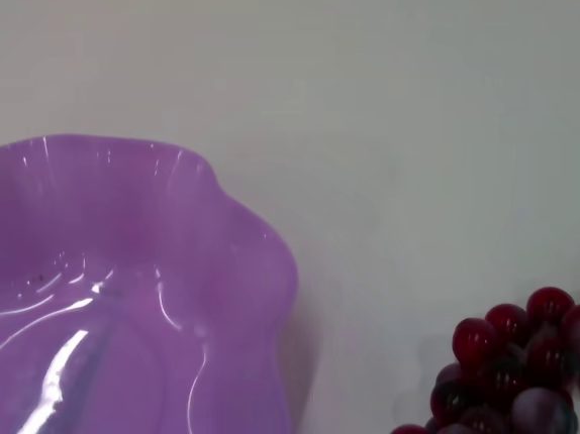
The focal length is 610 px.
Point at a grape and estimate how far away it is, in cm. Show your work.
Position in the image: (510, 322)
Edge pixels: (498, 305), (525, 343)
Span in pixels = √((525 − 498)² + (343 − 305)²) = 47 px
Real span ≈ 1.7 cm
Distance = focal length × real span / span in pixels = 610 × 1.7 / 47 = 22.1 cm
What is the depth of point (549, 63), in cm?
36.2
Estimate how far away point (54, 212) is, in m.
0.288
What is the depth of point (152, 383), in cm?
26.2
